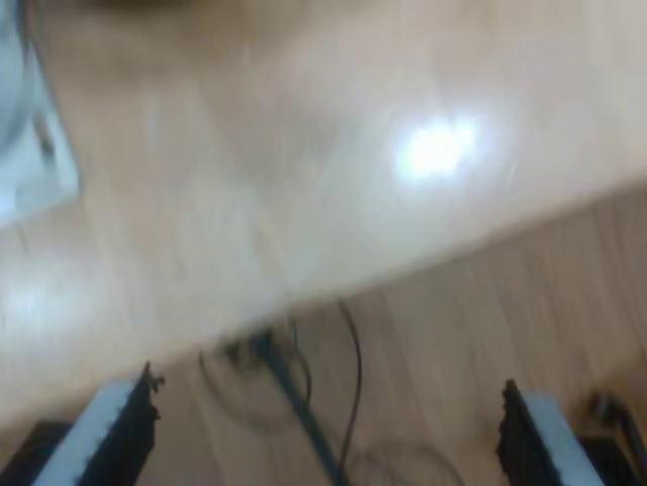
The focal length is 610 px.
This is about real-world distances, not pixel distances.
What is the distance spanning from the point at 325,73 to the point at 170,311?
7.05 inches

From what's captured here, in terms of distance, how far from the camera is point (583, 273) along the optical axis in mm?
1056

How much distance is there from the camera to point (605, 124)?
38.3cm

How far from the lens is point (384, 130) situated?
0.392m

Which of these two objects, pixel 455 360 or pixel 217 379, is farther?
pixel 455 360

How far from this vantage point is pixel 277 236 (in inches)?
15.39

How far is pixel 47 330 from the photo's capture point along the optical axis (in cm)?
39.6

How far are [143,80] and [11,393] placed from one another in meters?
0.216

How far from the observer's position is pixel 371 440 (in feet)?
3.526

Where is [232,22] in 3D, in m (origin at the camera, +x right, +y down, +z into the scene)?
(-0.062, -0.137, 0.388)

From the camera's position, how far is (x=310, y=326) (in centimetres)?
99.2

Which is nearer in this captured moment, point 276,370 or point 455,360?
point 276,370

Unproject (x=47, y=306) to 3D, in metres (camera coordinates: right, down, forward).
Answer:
(-0.181, 0.042, 0.396)

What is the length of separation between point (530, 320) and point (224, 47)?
83.2cm

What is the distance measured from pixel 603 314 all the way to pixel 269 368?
1.882 feet

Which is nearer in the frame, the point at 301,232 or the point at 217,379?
the point at 301,232

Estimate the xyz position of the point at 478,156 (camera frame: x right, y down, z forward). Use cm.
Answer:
(9.3, -5.3, 39.0)

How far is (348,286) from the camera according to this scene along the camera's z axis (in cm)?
39.0

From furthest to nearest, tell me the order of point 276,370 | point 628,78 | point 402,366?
point 402,366, point 276,370, point 628,78

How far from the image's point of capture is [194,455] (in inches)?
38.56

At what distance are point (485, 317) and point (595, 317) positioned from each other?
18.6 cm

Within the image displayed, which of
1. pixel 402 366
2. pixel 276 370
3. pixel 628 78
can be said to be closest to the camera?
pixel 628 78

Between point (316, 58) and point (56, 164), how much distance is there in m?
0.176
